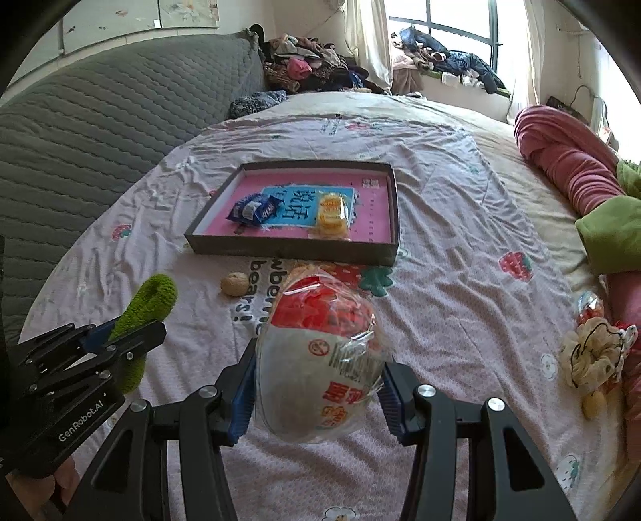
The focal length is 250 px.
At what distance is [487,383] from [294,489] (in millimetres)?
194

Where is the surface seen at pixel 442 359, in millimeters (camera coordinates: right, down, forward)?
(118, 75, 204)

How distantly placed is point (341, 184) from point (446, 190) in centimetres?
19.7

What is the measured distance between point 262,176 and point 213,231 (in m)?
0.175

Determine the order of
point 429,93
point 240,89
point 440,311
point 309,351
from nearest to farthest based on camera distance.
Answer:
point 309,351 → point 440,311 → point 240,89 → point 429,93

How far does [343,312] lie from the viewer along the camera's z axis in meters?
0.085

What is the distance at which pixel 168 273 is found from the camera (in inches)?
12.36

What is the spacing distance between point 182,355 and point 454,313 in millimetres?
295

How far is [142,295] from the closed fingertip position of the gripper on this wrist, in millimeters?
136

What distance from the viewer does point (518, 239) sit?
1.000ft

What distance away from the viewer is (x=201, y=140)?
2.253ft

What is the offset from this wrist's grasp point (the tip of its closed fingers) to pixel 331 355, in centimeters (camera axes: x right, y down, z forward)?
(0.3, -1.3, -5.4)

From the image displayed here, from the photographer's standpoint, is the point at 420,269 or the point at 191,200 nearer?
the point at 420,269

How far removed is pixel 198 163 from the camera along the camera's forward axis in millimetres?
555

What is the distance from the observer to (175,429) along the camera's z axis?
0.059m

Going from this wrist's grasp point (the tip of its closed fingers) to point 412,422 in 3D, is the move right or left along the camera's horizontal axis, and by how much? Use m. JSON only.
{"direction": "right", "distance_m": 0.029}

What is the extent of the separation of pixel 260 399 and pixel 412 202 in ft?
1.246

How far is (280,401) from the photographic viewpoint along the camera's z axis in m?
0.074

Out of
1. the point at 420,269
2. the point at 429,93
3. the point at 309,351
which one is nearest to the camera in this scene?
the point at 309,351

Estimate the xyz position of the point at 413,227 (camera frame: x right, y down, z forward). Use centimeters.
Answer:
(14.0, -7.8, 33.6)

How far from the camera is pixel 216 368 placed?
0.215 meters

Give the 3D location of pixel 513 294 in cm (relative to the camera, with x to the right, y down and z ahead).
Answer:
(24.6, 1.8, 23.9)

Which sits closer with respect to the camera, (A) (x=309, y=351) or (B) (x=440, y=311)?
(A) (x=309, y=351)

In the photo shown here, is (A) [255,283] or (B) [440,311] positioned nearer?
(B) [440,311]

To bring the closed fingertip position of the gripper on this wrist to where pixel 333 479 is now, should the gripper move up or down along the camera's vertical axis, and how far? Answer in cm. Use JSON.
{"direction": "down", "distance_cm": 11.8}

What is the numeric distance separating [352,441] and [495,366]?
156mm

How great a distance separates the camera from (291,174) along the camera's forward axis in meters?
0.453
